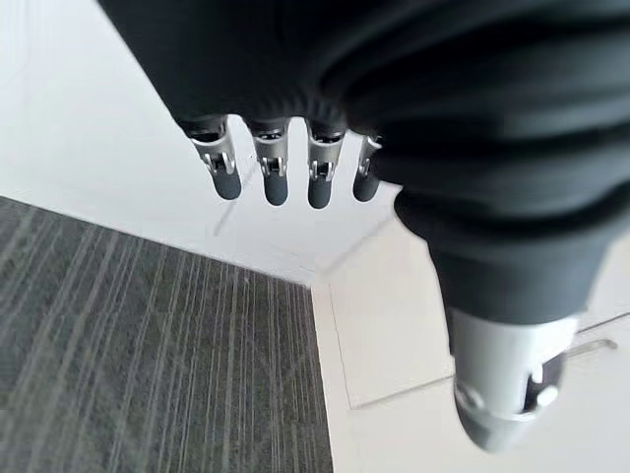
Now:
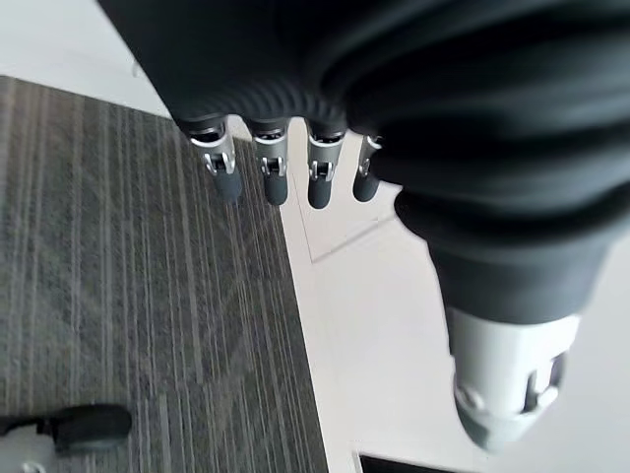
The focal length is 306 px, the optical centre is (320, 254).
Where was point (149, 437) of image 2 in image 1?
out of view
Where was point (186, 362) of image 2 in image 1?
out of view
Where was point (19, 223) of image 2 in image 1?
[87, 355]
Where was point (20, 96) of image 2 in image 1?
[118, 240]
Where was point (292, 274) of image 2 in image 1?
[325, 418]
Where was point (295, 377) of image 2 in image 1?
out of view
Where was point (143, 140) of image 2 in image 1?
[207, 278]
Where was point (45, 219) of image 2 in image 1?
[111, 352]
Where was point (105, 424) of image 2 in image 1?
out of view
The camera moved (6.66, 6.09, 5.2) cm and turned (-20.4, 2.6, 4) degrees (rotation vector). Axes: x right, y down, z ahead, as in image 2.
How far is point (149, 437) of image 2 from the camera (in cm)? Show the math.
In image 1: out of view, so can't triangulate
Estimated depth ≈ 51.0 cm
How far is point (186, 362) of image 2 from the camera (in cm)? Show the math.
In image 1: out of view, so can't triangulate
Estimated depth ≈ 57.8 cm
